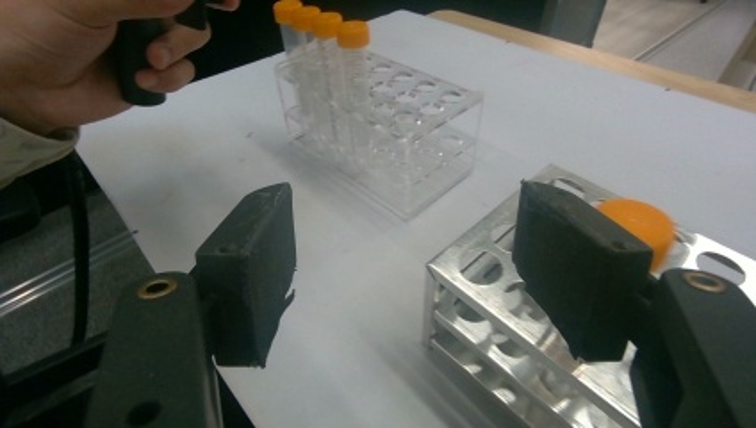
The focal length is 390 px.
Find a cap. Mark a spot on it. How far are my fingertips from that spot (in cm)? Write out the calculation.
Where the fingertips would meet: pixel (408, 243), depth ≈ 11.2 cm
Cap: pixel (633, 214), depth ≈ 10.5 cm
Ahead = object depth − fingertip depth = 10.5 − 11.2 = -0.7 cm
Right of the fingertips ≈ 6.1 cm
Down from the fingertips ≈ -0.8 cm
Distance = √(ahead² + right² + down²) = √((-0.7)² + 6.1² + (-0.8)²) = 6.2 cm
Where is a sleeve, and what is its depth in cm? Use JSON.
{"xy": [29, 150], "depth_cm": 23.4}
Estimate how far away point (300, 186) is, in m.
0.320
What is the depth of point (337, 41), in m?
0.246
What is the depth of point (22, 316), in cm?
104.4
